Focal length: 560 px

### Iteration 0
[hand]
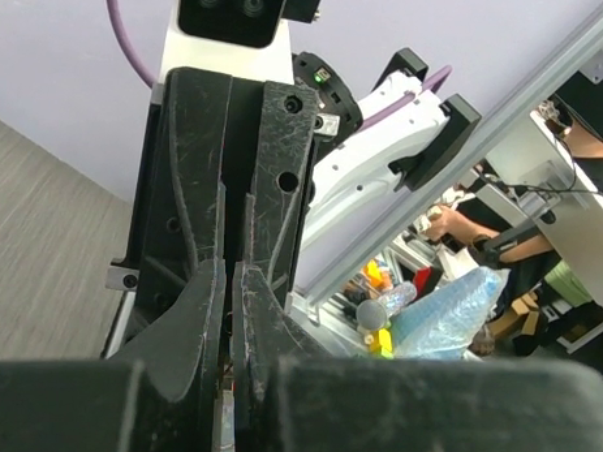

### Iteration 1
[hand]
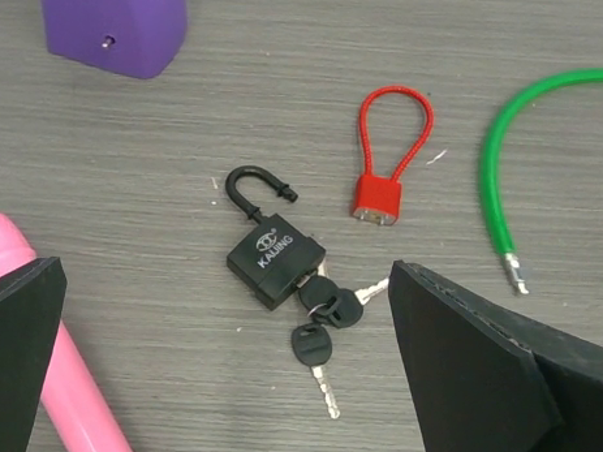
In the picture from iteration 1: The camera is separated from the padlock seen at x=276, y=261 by 39.2 cm.
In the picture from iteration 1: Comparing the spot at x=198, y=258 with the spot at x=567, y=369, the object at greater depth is the spot at x=198, y=258.
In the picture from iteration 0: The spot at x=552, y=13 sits 73.7 cm from the camera.
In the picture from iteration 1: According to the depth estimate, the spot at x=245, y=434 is 36.7 cm from the camera.
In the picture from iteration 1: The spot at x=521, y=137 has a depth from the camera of 50.4 cm.
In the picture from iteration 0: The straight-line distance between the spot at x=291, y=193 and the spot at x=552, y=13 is 67.0 cm.
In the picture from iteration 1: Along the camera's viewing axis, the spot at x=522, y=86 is 53.0 cm out.
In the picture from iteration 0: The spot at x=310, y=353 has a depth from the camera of 8.6 cm.
